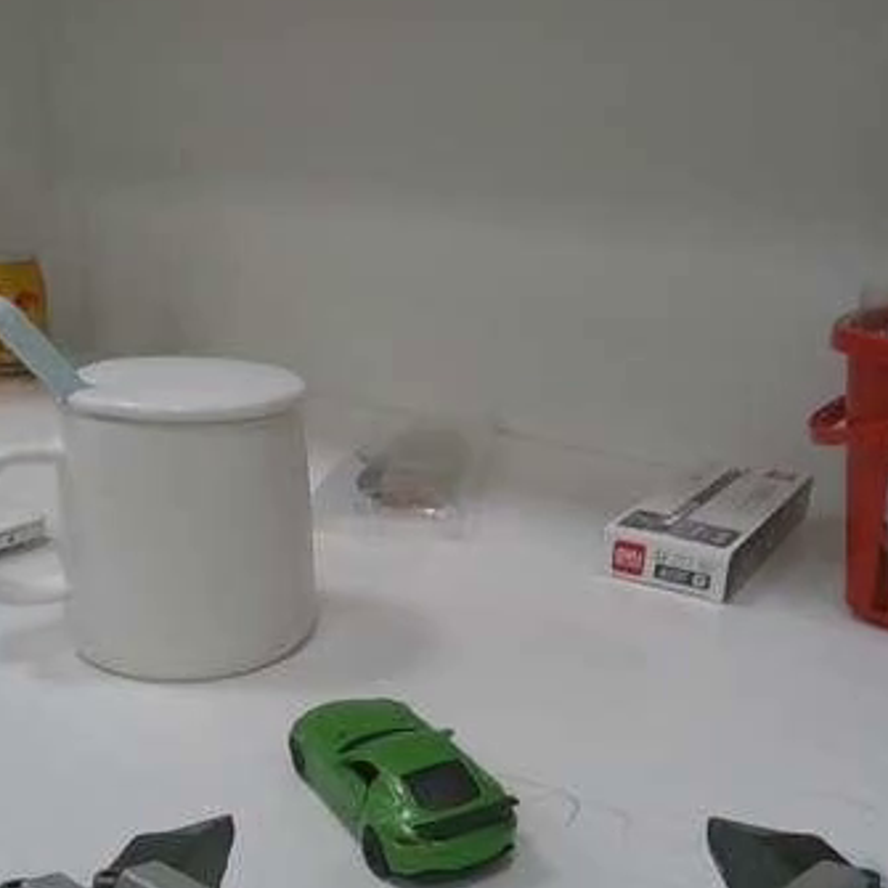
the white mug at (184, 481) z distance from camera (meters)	0.333
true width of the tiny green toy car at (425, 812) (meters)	0.035
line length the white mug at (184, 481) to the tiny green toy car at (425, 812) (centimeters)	14.2
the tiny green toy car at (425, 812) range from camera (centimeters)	25.6
